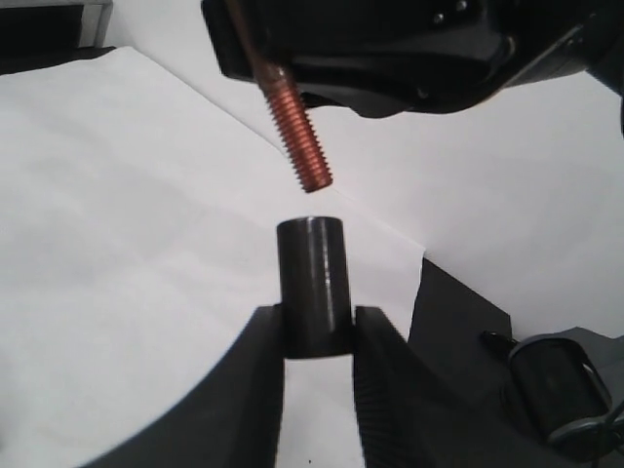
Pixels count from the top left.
camera to the black sleeve at pixel 313,283 distance pls
Answer in mm. Just the number.
=> 115
Report the depth value at point 502,191. Answer in mm. Just the number.
=> 636
From the camera, how far is point 581,123, in mm? Just the number.
=> 565
